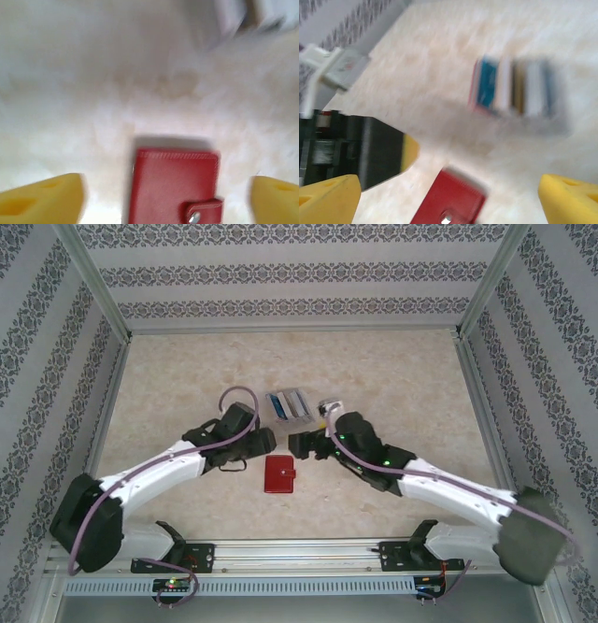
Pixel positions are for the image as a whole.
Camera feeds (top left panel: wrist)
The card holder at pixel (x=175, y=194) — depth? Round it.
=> 18 centimeters
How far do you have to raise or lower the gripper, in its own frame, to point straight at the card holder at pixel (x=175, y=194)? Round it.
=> down: 7 centimeters
